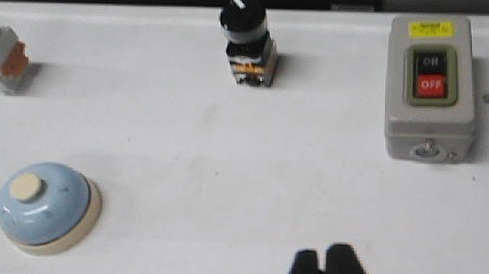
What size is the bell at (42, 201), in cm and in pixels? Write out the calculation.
Actual span ≈ 6.0 cm
Opposite edges: (15, 174), (80, 240)
Span in pixels = sqrt((80 - 15)^2 + (240 - 174)^2) = 93 px
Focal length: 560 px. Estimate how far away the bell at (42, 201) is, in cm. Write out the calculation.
Depth = focal length * actual span / span in pixels = 560 * 6.0 / 93 = 36.1 cm
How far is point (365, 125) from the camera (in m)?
0.426
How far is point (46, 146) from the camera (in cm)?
43.6
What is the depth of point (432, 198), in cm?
38.6
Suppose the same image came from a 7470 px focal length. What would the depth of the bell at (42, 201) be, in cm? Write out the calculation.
Depth = focal length * actual span / span in pixels = 7470 * 6.0 / 93 = 481.9 cm
